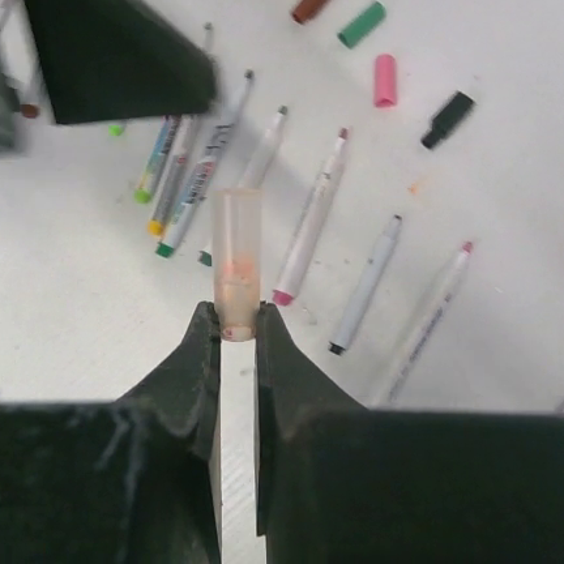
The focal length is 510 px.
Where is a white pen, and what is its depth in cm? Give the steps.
Pixel: (384, 247)
Edge pixels: (335, 353), (399, 216)
Size in the image = √((399 − 335)² + (353 − 216)²) = 151 px
Physical size ≈ 8.5 cm
Depth = focal length × physical size ÷ size in the image = 510 × 8.5 ÷ 151 = 28.7 cm
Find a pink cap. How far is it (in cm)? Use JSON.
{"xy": [384, 64], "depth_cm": 30.5}
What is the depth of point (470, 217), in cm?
27.9
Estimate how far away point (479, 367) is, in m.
0.26
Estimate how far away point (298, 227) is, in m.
0.30
